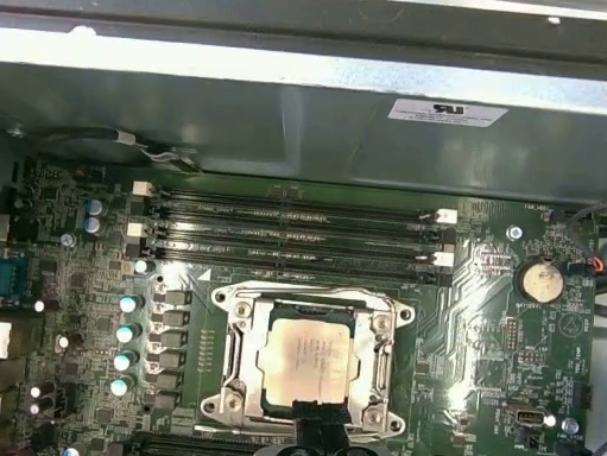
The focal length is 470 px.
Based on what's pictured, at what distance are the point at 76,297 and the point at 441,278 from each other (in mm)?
186

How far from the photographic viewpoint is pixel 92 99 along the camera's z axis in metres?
0.16

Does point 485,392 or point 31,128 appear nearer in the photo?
point 31,128

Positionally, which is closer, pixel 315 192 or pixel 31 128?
pixel 31 128

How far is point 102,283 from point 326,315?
0.12m

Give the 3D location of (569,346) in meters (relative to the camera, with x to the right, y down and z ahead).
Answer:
(0.137, 0.061, 0.242)

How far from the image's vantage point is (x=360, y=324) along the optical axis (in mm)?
235

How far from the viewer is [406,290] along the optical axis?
0.24m

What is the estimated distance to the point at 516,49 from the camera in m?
0.10

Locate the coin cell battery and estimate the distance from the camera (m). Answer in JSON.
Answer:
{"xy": [537, 280], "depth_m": 0.238}

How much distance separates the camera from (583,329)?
0.795 ft

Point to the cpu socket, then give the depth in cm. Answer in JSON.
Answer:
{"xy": [311, 362], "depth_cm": 23.2}

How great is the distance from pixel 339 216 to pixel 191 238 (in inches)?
3.03

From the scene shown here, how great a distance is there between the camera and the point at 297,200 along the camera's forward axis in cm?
24.4

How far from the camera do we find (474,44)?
0.10 meters

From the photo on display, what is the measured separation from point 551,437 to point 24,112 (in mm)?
285

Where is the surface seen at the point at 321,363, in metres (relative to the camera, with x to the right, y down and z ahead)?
(0.009, 0.068, 0.231)

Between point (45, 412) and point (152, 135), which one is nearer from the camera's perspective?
point (152, 135)

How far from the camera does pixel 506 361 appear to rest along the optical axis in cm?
24.1
